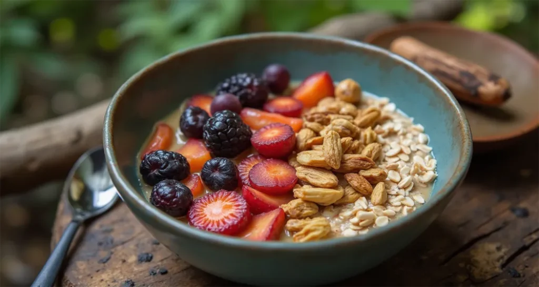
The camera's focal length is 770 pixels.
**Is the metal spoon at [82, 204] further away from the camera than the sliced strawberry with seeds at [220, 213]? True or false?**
True.

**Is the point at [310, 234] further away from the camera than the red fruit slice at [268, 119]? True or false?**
False.

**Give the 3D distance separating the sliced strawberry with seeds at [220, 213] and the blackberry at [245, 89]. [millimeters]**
Approximately 80 millimeters.

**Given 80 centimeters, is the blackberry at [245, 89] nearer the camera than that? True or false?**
True.

